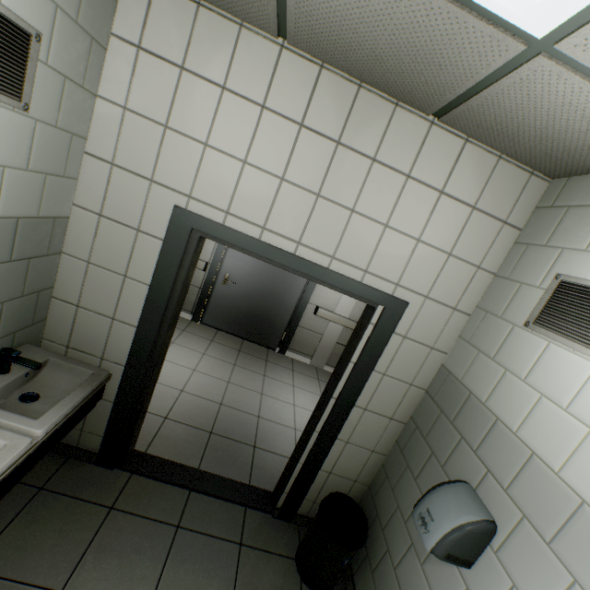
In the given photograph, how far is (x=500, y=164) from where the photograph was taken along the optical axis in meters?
1.90

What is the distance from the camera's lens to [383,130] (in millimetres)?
1832

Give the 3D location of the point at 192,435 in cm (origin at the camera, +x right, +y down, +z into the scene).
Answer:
(-106, 145, 305)

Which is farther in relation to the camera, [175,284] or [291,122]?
[175,284]

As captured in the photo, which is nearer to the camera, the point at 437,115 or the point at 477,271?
the point at 437,115

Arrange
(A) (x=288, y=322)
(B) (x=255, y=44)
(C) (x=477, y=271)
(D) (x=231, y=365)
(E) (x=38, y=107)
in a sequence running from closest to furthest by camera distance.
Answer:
(E) (x=38, y=107) → (B) (x=255, y=44) → (C) (x=477, y=271) → (D) (x=231, y=365) → (A) (x=288, y=322)

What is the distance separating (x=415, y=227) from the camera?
1990mm

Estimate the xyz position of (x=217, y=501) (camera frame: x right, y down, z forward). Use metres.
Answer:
(-0.66, 1.76, 2.51)

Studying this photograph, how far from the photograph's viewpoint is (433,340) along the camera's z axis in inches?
87.0

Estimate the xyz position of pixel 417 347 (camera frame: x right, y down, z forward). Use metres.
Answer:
(0.92, 0.39, 2.22)

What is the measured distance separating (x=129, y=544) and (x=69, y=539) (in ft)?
1.19

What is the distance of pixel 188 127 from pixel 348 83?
1002 millimetres

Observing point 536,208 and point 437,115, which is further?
point 536,208

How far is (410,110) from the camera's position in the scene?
5.93 ft

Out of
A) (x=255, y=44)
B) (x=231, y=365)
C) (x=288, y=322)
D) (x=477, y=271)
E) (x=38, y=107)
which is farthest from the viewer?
(x=288, y=322)

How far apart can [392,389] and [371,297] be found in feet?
2.58

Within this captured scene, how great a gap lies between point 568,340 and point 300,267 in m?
1.48

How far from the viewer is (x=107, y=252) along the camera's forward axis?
1.98 m

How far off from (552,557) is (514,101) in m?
1.97

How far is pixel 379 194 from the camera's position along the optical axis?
1930mm

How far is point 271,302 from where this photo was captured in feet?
17.7

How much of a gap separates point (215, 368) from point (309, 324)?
77.1 inches

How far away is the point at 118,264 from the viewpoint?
200 cm
